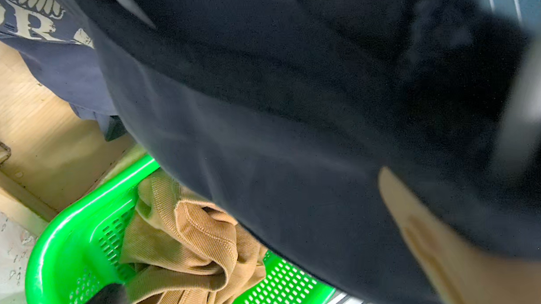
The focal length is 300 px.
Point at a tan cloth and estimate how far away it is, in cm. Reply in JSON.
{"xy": [197, 257], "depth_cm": 31.6}
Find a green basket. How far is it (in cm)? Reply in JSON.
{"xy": [73, 264], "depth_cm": 29.9}
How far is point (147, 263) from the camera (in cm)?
32.4
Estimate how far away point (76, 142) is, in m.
0.34
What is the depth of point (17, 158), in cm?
31.2
